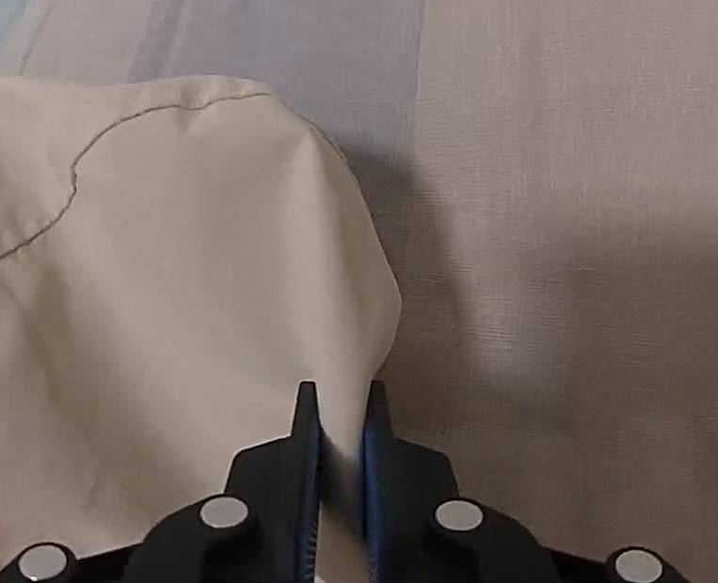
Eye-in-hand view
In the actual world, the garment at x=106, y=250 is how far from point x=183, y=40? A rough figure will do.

Looks like 13 centimeters.

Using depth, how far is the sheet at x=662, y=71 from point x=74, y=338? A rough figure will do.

It's about 20 centimeters.

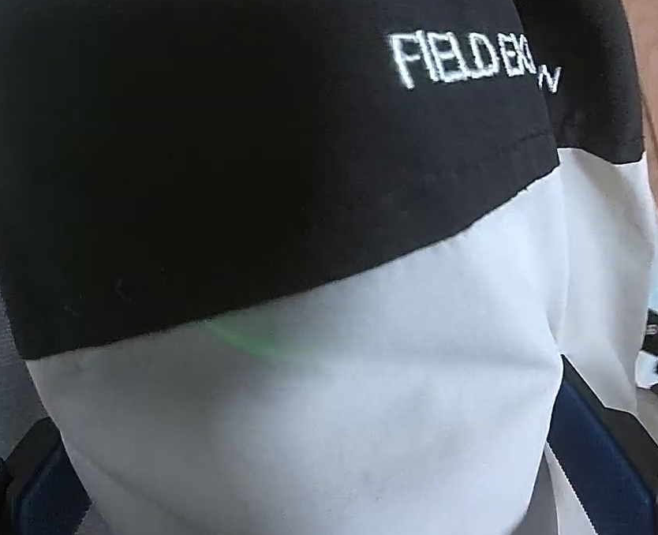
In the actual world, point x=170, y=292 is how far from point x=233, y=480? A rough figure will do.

Looks like 3 centimeters.

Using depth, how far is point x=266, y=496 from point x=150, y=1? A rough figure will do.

It's about 8 centimeters.

